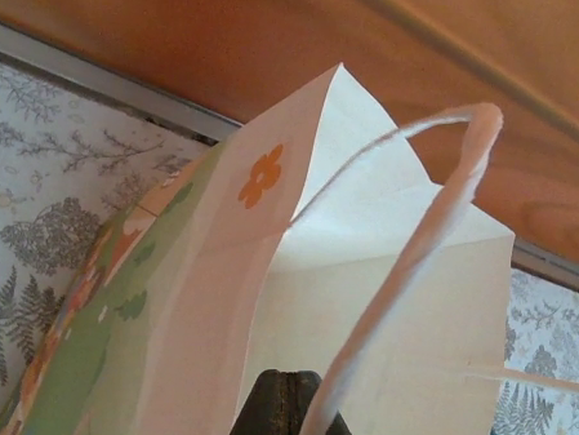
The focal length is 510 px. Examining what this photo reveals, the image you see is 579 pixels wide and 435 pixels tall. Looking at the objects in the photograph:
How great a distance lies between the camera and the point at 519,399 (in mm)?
619

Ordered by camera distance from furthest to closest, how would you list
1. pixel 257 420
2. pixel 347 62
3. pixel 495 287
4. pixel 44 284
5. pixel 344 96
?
pixel 347 62
pixel 44 284
pixel 495 287
pixel 344 96
pixel 257 420

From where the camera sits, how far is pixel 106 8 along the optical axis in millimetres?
359

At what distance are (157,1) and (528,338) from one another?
23.26 inches

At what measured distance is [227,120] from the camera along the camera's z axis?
1.551 ft

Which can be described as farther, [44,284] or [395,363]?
[44,284]

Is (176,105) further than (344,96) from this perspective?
Yes

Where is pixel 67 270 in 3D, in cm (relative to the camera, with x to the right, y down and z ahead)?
(-15.9, 3.8, 35.6)

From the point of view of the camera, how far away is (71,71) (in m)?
0.393

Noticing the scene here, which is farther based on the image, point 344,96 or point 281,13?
point 281,13

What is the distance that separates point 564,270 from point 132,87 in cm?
66.7

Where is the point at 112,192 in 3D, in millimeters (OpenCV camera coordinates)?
(-137, -19, 387)

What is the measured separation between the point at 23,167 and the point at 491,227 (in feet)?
1.025

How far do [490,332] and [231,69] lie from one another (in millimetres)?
297

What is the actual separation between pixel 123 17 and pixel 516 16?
0.902 feet

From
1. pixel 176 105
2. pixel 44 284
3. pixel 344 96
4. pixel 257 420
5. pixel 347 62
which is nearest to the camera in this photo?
pixel 257 420

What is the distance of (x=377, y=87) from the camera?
421 millimetres

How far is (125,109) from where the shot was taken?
413 millimetres

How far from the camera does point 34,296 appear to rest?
13.42 inches

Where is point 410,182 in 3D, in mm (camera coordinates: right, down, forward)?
(49, -14, 204)

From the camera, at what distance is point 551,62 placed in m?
0.374

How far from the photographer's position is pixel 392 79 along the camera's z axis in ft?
1.347

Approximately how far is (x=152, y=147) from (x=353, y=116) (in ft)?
0.893
